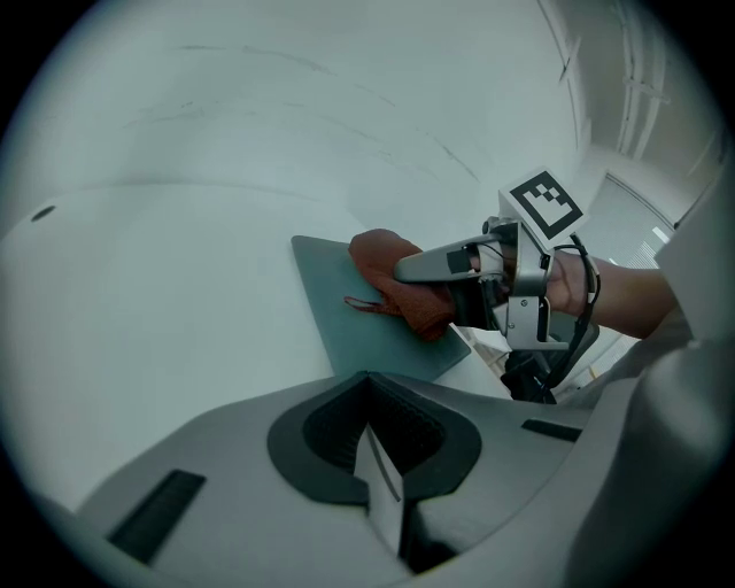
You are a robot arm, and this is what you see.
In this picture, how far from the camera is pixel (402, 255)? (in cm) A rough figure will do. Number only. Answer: 19
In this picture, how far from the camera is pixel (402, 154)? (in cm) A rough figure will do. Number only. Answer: 43
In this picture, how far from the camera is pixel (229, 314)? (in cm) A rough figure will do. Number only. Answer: 12
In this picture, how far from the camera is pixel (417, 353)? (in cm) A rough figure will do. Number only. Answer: 16
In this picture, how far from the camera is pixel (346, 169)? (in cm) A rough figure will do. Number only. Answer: 41
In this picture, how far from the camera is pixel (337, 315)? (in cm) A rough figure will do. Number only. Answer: 16
